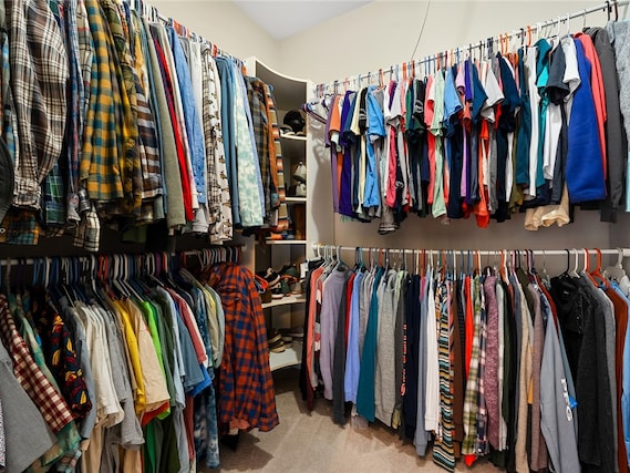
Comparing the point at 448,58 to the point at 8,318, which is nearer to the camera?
the point at 8,318

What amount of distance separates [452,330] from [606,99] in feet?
3.62

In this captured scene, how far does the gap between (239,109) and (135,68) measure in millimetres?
451

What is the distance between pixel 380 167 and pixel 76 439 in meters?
1.58

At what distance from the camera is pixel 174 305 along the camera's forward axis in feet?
4.24

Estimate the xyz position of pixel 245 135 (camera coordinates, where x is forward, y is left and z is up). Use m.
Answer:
(1.42, 0.29, 0.42)

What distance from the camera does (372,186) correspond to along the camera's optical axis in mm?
1755

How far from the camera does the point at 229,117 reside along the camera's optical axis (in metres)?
1.41

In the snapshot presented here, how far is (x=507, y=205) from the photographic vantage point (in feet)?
5.02

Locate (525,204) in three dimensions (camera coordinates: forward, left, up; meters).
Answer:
(1.50, -0.91, 0.14)

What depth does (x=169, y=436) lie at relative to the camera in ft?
4.32

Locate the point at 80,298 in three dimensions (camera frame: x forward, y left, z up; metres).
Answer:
(1.15, 0.80, -0.21)

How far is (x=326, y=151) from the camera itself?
237 cm

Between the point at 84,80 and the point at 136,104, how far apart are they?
133 mm

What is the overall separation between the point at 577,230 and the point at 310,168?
4.92 feet

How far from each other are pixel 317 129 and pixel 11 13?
5.39 feet

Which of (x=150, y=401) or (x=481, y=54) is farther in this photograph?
(x=481, y=54)

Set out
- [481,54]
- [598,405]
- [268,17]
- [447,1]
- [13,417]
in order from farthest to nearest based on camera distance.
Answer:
[268,17], [447,1], [481,54], [598,405], [13,417]

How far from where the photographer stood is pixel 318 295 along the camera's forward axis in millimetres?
1945

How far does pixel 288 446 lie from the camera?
67.3 inches

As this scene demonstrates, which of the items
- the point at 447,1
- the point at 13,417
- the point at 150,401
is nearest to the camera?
the point at 13,417

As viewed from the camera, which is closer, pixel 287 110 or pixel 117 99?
pixel 117 99

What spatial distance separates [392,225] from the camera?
70.9 inches
